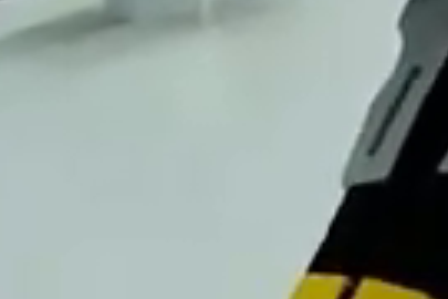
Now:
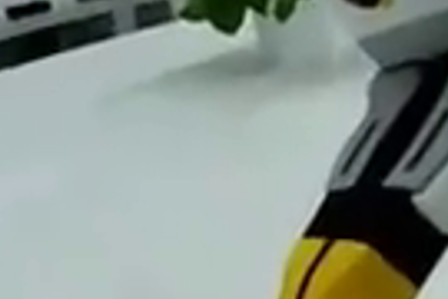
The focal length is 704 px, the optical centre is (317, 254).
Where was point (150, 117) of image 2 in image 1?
out of view
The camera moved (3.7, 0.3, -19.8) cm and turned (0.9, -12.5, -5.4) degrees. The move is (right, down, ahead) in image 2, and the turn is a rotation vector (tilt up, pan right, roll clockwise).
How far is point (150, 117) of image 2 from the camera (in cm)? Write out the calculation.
Match in image 1: out of view, so can't triangulate
Estimated depth ≈ 81.3 cm
